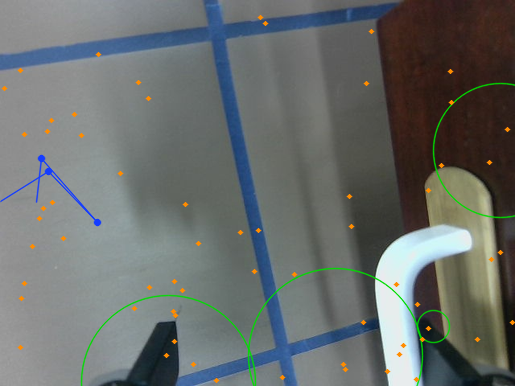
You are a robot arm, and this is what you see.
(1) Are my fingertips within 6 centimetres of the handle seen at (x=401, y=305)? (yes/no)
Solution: Yes
